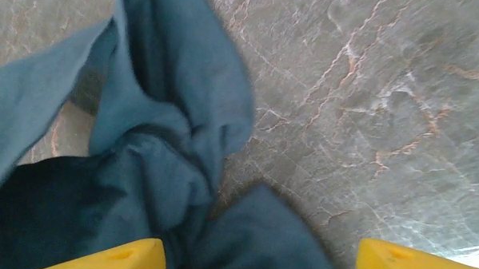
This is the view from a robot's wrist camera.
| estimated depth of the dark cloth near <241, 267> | 21.1cm |
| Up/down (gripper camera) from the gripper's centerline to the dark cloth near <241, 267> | Down |
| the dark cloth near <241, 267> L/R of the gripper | Left |
